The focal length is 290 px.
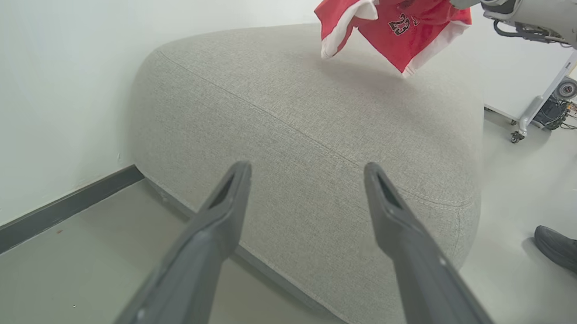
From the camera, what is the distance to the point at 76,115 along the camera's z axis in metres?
0.48

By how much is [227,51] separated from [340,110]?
0.642 feet

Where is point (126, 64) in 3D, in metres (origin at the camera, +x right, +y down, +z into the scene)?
(-0.278, -0.168, 0.494)

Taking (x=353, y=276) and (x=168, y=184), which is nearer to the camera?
(x=353, y=276)

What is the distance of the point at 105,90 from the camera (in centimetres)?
49.2

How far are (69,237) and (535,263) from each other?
1157 mm

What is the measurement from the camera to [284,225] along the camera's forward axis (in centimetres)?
37.7

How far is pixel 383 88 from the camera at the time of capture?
0.46 meters

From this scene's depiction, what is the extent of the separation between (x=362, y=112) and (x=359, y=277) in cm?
21.9

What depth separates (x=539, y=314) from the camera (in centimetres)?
64.0

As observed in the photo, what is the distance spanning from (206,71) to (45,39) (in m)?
0.21

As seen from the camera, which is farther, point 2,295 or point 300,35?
point 300,35

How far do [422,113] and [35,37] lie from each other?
54.2cm

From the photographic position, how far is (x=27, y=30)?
354 mm

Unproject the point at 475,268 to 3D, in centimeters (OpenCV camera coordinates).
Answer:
(49.7, 28.4, 71.8)

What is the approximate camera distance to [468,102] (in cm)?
52.6

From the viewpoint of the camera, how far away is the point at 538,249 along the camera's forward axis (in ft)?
2.73

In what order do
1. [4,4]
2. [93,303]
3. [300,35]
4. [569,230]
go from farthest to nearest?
[569,230] > [300,35] > [93,303] > [4,4]

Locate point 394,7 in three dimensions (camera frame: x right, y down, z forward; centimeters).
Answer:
(16.4, -24.0, 42.8)

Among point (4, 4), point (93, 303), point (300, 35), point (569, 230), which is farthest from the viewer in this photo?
point (569, 230)

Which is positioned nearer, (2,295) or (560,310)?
(2,295)

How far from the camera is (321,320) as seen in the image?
1.578ft

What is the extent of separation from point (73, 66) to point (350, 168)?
0.43 metres
